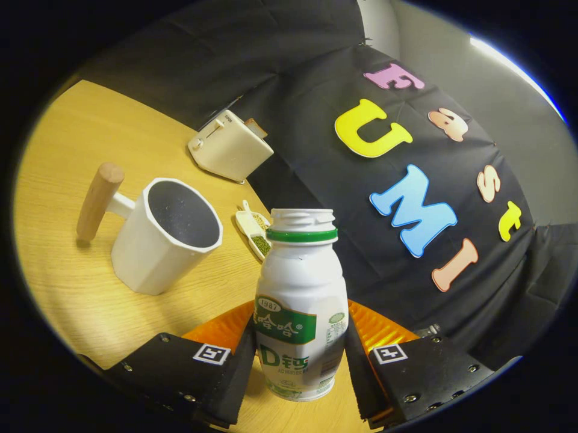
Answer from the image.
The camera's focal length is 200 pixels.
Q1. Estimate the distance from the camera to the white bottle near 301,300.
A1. about 87 mm

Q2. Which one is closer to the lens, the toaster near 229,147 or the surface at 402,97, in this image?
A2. the toaster near 229,147

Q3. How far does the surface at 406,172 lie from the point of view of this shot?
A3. about 629 mm

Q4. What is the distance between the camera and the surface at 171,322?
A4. about 141 mm

